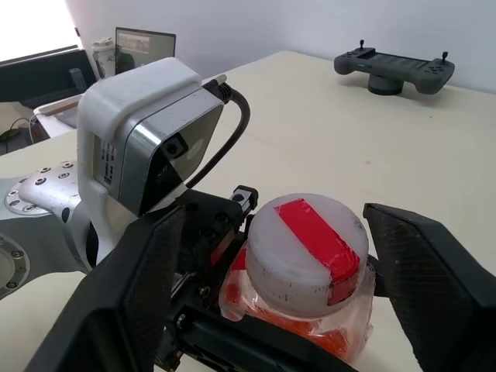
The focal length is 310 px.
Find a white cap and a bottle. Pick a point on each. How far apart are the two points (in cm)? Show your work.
White cap: pixel (307, 251), depth ≈ 9.3 cm
Bottle: pixel (300, 275), depth ≈ 8.8 cm
Difference across the image ≈ 0.7 cm
Depth difference = 9.3 − 8.8 = 0.5 cm
Total distance = √(difference across the image² + depth difference²) = √(0.7² + 0.5²) = 0.9 cm
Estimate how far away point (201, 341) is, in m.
0.104
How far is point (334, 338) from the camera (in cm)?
10.2
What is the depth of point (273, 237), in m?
0.100
